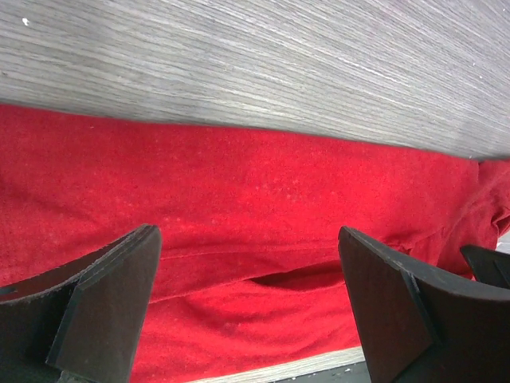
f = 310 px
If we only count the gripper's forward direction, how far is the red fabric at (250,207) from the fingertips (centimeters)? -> 6.9 cm
